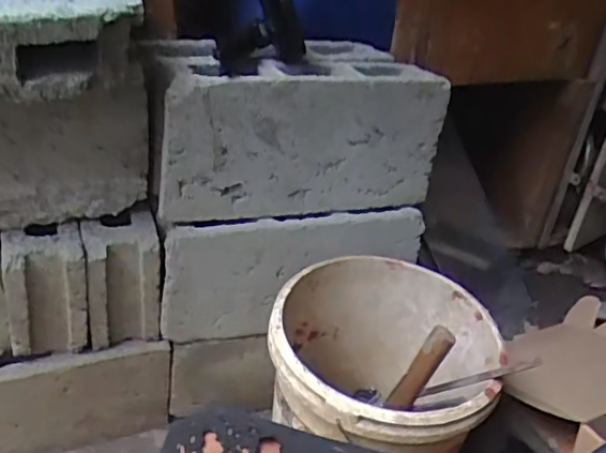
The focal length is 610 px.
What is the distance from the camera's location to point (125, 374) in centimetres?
92.5

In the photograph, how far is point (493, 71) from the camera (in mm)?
1243

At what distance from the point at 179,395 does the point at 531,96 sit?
37.45 inches

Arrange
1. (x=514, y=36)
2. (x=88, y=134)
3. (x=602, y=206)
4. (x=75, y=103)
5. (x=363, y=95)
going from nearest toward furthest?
(x=75, y=103)
(x=88, y=134)
(x=363, y=95)
(x=514, y=36)
(x=602, y=206)

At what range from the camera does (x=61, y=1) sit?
590mm

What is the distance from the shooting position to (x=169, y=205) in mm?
802

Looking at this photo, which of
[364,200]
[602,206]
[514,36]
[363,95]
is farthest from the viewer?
[602,206]

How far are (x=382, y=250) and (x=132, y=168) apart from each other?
403 mm

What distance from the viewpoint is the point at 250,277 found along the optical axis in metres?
0.894

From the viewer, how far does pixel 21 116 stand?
656mm

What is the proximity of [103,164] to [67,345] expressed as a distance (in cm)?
27.2

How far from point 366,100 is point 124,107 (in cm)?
32.1

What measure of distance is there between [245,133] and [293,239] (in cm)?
17.5

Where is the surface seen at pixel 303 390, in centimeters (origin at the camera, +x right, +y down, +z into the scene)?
(0.1, 18.9, 70.6)

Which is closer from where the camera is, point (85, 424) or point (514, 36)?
point (85, 424)

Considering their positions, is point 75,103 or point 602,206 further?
point 602,206

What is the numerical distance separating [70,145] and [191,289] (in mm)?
259

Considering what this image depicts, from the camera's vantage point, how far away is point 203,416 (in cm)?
41.2

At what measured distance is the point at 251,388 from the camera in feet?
3.413

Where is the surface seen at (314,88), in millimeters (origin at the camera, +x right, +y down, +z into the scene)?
(15, -179, 796)

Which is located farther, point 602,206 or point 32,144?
point 602,206

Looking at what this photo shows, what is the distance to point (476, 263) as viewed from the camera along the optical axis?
1.582 metres

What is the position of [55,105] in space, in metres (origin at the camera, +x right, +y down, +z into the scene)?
(-0.262, -0.128, 0.647)
